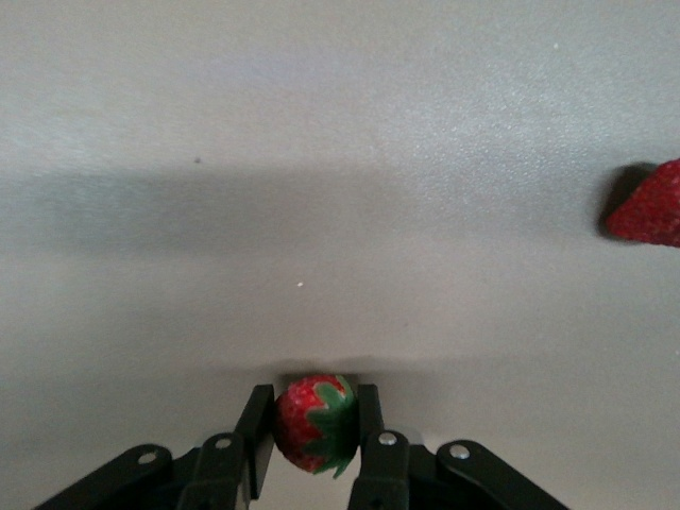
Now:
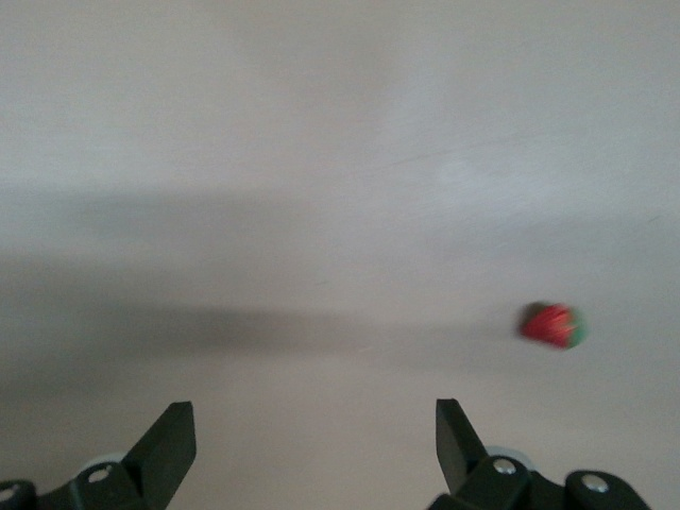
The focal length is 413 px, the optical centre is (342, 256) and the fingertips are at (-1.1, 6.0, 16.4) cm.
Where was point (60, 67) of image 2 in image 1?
out of view
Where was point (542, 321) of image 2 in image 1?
[654, 193]
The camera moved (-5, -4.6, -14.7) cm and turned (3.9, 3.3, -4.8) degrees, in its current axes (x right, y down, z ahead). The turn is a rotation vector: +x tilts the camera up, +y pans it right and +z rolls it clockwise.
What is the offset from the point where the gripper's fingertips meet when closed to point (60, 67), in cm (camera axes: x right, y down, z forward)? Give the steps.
Match in image 1: out of view, so can't triangulate
Estimated depth ≈ 25.8 cm
Right of the camera ≈ -17.9 cm
Down from the camera ≈ -12.0 cm
From the fingertips = (right, down, depth) − fingertips = (-17.9, -12.0, 25.8) − (-1.1, 6.0, 16.4) = (-16.8, -18.0, 9.4) cm
Between the fingers? no
